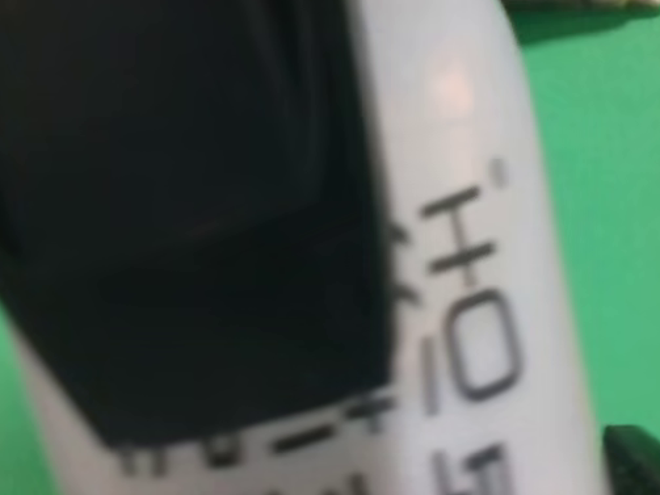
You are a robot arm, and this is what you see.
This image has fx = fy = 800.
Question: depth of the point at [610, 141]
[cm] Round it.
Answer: Approximately 39 cm.

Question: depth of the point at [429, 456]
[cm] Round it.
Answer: Approximately 7 cm.

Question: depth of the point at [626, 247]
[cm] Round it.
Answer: Approximately 37 cm.

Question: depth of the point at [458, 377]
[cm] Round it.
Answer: Approximately 7 cm.

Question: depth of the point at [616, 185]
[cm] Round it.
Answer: Approximately 38 cm.

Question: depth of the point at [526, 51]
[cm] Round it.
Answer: Approximately 41 cm.

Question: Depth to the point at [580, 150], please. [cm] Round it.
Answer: Approximately 39 cm.

